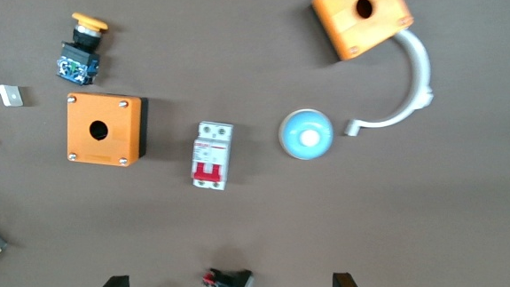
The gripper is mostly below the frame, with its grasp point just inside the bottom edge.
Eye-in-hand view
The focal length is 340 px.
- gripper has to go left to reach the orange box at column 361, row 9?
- no
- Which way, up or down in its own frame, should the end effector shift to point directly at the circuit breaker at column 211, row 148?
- up
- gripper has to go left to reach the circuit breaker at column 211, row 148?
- yes
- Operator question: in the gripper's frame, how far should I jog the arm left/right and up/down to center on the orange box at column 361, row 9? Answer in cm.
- right: 12.6 centimeters, up: 18.9 centimeters
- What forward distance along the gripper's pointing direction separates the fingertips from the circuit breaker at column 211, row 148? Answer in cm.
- 22.5 centimeters
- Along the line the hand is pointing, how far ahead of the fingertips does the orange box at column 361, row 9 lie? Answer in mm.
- 217 millimeters
